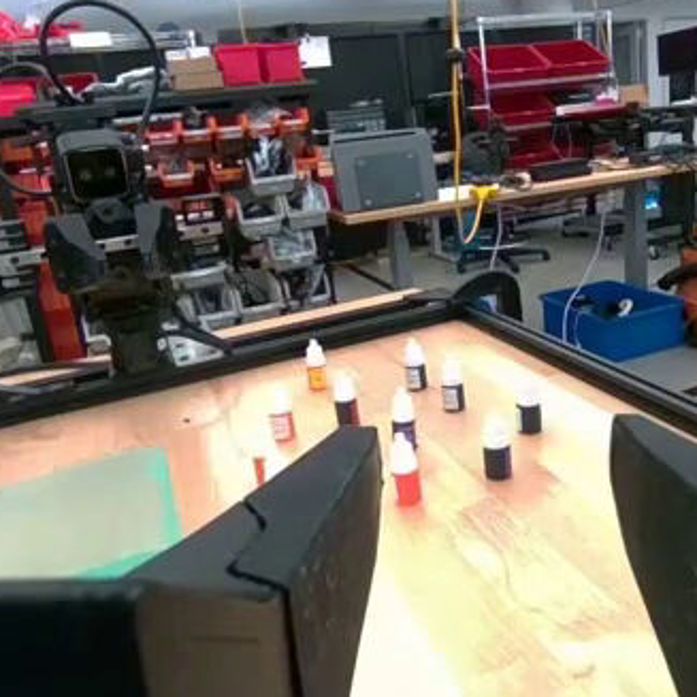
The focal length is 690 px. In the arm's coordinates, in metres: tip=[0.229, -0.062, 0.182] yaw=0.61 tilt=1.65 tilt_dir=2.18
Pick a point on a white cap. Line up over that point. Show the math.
White cap: pixel (401, 461)
Going straight down, the gripper lands: below the image
Gap right in the image: about -0.050 m
Gap up in the image: about 0.309 m
Image right, in the arm's axes = (cos(yaw), sin(yaw)) = (cos(0.61), sin(0.61)) = (0.820, 0.573)
Image up, in the arm's axes = (-sin(yaw), cos(yaw)) = (-0.573, 0.820)
Move = gap right * image right + gap up * image up = -0.050 * (0.820, 0.573) + 0.309 * (-0.573, 0.820) = (-0.218, 0.225) m
New position = tip + move = (0.229, -0.062) + (-0.218, 0.225) = (0.011, 0.163) m
Distance to move = sqrt((-0.218)^2 + 0.225^2) = 0.313 m
Lined up to begin with (within 0.02 m)? 0.313 >= 0.02, so no
